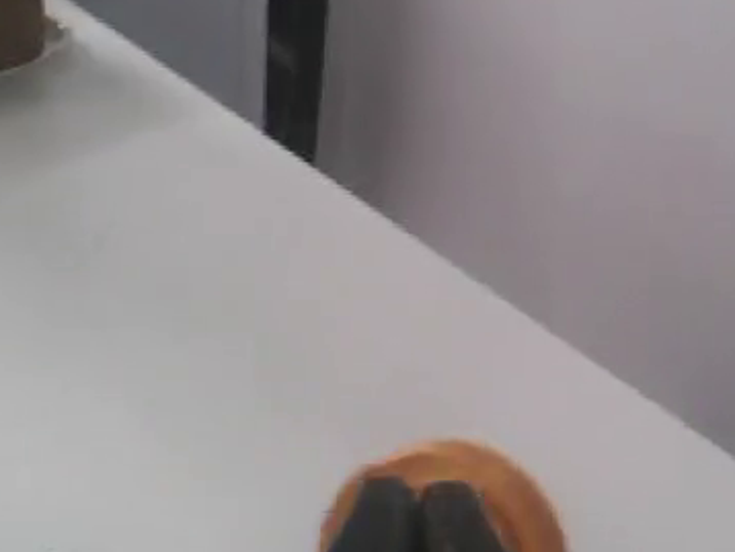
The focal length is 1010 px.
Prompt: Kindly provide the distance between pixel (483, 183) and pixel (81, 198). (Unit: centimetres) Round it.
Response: 58 cm

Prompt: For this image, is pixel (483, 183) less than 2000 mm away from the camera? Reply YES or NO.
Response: YES

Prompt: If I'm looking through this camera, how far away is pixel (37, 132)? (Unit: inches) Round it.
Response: 28 in

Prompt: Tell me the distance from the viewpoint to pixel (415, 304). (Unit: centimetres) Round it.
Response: 61 cm

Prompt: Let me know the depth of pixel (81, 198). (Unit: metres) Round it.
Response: 0.65 m

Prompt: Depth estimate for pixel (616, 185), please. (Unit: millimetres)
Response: 965 mm

